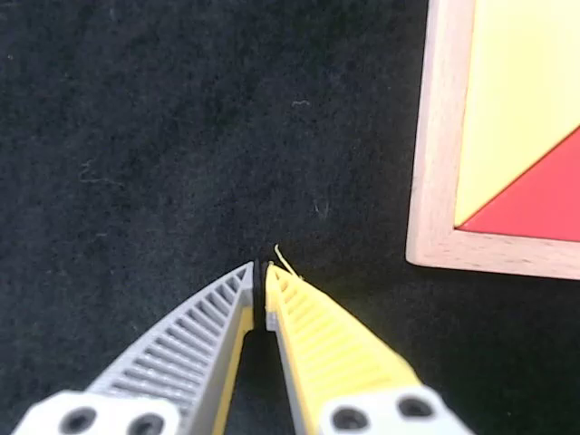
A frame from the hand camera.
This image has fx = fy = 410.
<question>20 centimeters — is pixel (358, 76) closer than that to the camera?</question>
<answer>Yes</answer>
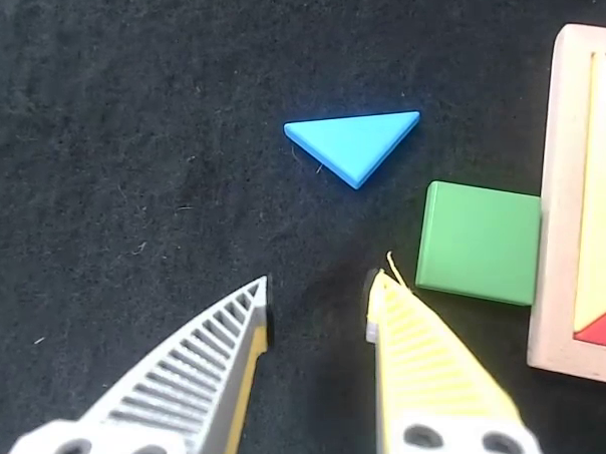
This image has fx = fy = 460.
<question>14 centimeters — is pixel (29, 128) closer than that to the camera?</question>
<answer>No</answer>
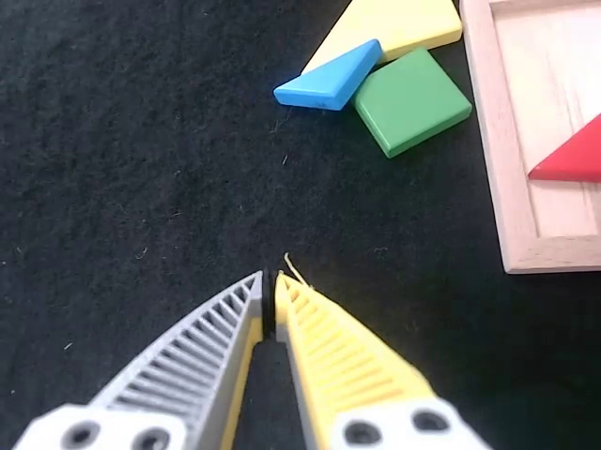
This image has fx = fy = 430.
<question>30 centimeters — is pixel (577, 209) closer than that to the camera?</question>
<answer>Yes</answer>
